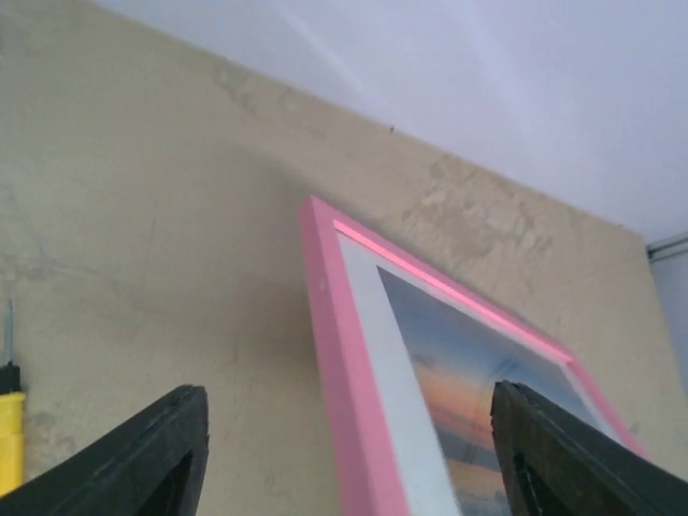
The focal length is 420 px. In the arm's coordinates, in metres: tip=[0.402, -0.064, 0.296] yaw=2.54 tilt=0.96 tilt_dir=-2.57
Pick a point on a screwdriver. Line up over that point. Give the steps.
Screwdriver: at (13, 397)
Spot straight below the gripper: (178, 434)
Offset right in the image ≈ -0.110 m
Offset up in the image ≈ 0.022 m
Image right, in the arm's axes = (cos(yaw), sin(yaw)) = (cos(2.54), sin(2.54)) = (-0.824, 0.566)
Image up, in the arm's axes = (-sin(yaw), cos(yaw)) = (-0.566, -0.824)
Move = offset right × image right + offset up × image up = -0.110 × (-0.824, 0.566) + 0.022 × (-0.566, -0.824) = (0.078, -0.080) m
New position = tip + move = (0.402, -0.064) + (0.078, -0.080) = (0.480, -0.144) m
Length of the move = √(0.078² + (-0.080)²) = 0.112 m
Lined up before moving (within 0.02 m)? 0.112 ≥ 0.02, so no
